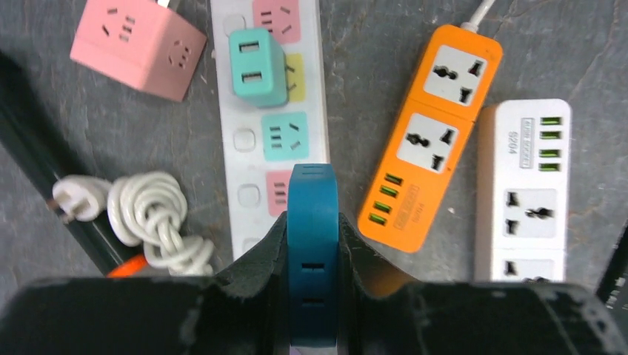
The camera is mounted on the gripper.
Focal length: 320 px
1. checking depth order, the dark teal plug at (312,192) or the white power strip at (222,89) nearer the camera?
the dark teal plug
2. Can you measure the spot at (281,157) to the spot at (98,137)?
around 18.0 cm
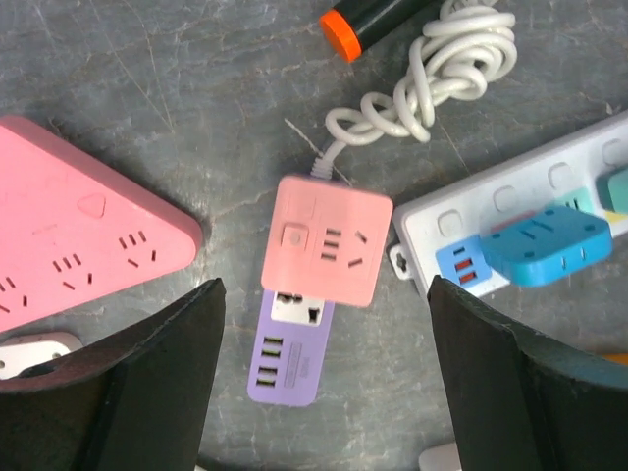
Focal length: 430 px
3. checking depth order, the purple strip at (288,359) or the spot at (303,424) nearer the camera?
the purple strip at (288,359)
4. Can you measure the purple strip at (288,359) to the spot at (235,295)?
around 6.0 cm
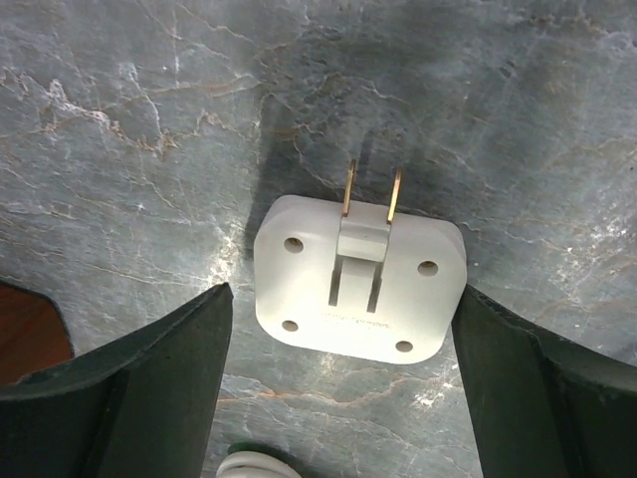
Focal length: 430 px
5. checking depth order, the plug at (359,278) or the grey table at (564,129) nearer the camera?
the grey table
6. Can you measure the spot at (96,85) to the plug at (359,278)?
around 9.5 cm
